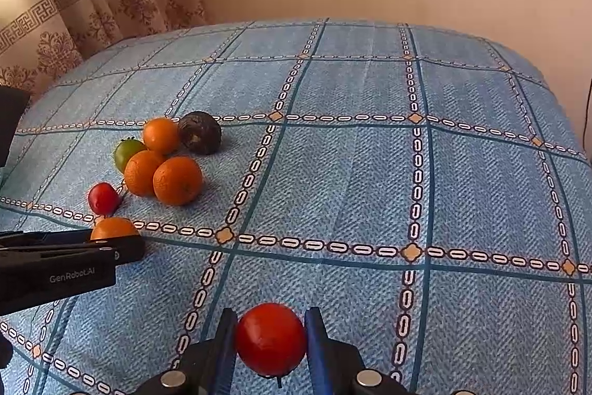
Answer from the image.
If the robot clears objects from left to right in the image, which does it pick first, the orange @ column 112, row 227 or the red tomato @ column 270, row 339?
The orange.
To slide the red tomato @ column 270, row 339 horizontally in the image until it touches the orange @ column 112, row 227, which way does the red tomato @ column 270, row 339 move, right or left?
Left.
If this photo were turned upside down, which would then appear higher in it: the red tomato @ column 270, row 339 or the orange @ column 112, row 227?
The red tomato.
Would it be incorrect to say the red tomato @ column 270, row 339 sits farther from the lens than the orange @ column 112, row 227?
Yes.
